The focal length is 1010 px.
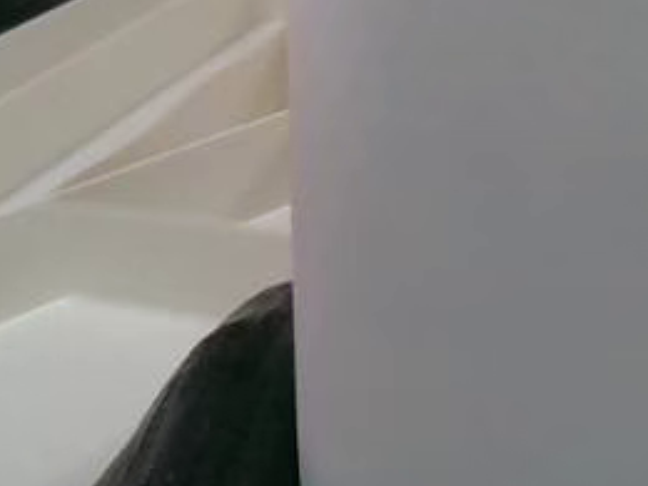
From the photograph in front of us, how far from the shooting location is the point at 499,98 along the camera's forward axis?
0.055m

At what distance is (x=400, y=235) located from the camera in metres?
0.059

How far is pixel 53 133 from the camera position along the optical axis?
16.10 inches

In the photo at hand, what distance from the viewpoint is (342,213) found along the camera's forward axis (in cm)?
6.2

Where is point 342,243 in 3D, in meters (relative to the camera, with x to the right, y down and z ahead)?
(0.001, 0.000, 0.062)

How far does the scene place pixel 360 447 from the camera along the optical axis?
62 mm

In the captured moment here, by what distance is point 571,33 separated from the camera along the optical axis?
2.08 inches

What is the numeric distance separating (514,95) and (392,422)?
21mm

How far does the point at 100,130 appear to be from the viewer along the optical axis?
421mm

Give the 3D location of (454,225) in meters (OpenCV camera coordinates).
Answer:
(0.007, -0.001, 0.057)

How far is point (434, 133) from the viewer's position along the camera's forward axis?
57mm

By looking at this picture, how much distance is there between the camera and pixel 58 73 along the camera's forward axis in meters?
0.427

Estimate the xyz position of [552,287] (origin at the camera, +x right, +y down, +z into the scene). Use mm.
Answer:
(13, 2, 55)
